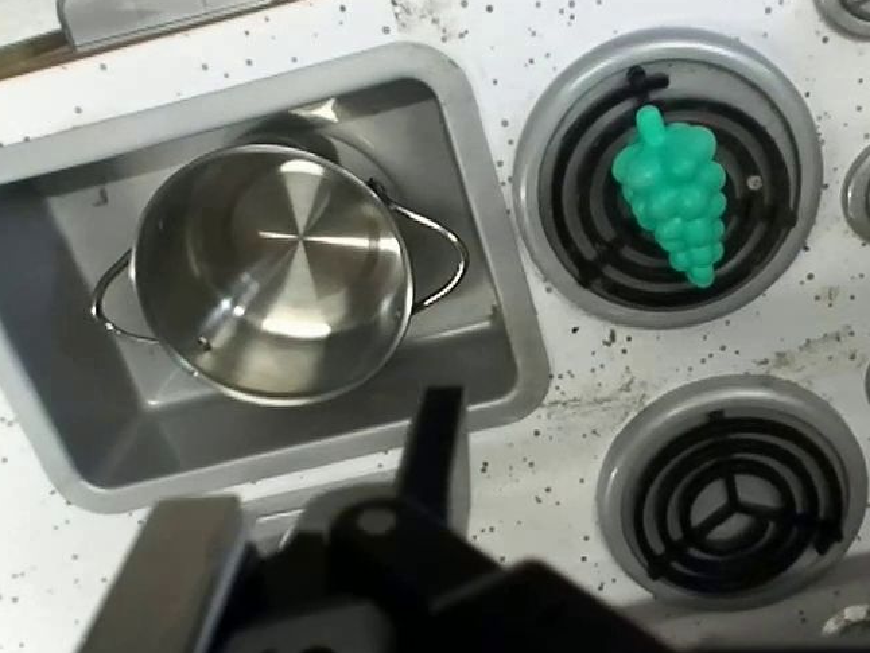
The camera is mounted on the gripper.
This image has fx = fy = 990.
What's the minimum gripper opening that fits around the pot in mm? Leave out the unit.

129

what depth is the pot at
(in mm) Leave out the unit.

489

